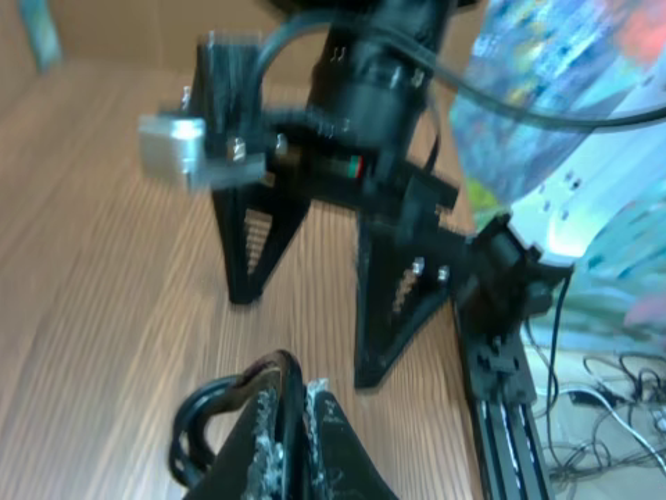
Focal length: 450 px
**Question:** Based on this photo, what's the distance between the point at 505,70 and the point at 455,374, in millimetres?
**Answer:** ~667 millimetres

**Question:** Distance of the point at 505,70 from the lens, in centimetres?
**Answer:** ~91.7 centimetres

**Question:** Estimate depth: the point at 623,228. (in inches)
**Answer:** ~47.9 inches

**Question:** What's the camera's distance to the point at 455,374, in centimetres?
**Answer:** ~52.4 centimetres

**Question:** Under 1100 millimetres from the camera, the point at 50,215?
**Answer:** yes

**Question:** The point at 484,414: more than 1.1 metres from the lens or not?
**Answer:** no

